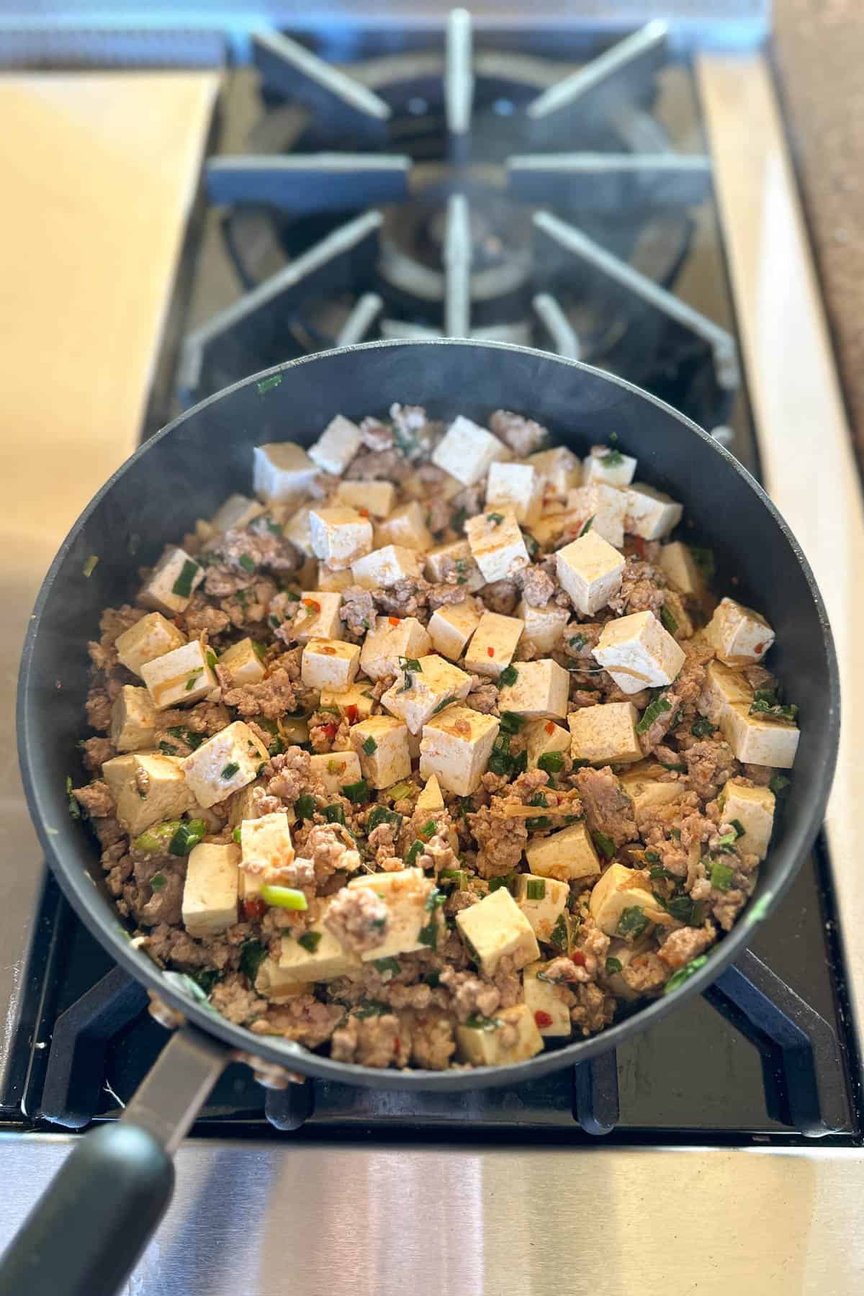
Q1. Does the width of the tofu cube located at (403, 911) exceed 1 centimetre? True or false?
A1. true

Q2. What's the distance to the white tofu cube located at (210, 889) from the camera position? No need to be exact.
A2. Somewhere near 50 centimetres.

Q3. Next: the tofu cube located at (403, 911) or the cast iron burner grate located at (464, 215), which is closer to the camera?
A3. That would be the tofu cube.

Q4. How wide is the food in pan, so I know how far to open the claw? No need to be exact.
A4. About 27 centimetres.

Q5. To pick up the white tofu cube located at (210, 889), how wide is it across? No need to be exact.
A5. About 2 centimetres.

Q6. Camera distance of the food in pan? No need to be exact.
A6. Its depth is about 53 centimetres.

